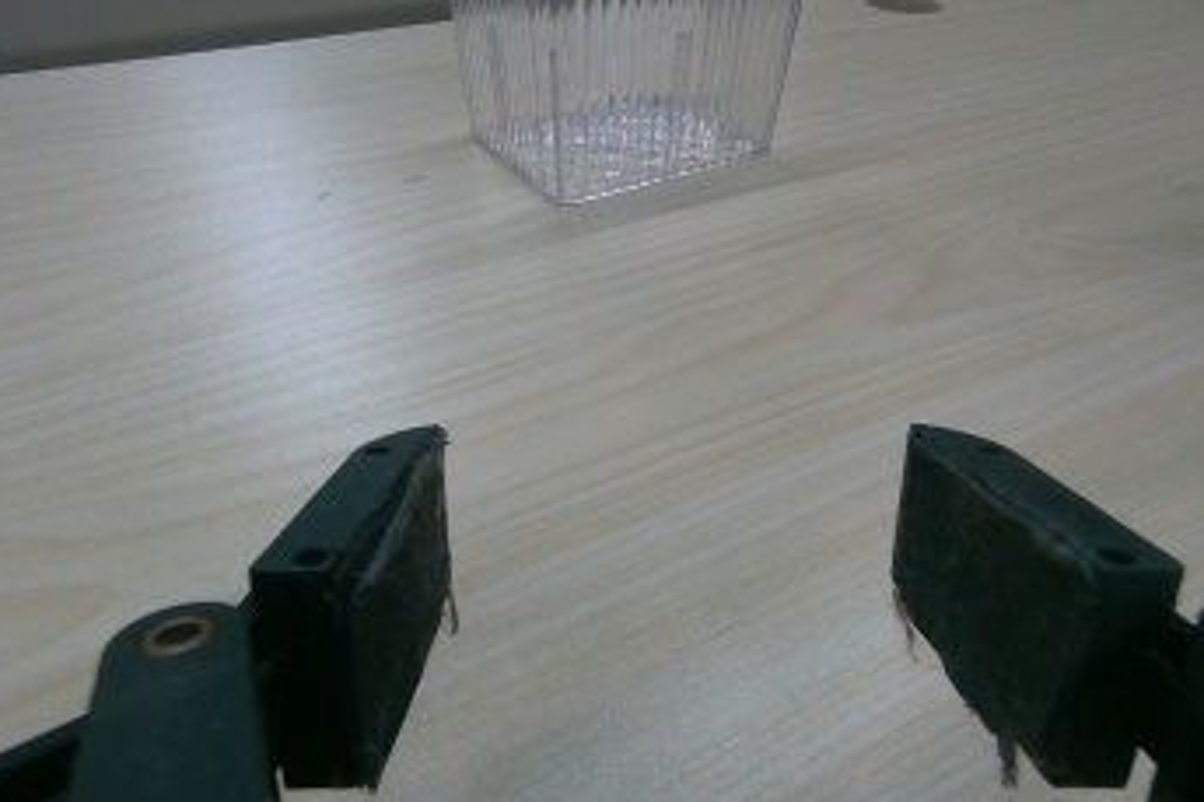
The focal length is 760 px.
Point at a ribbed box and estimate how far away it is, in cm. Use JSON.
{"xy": [624, 89], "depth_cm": 24.7}
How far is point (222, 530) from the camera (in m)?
0.154
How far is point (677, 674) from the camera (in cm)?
13.3
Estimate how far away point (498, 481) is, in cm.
16.7
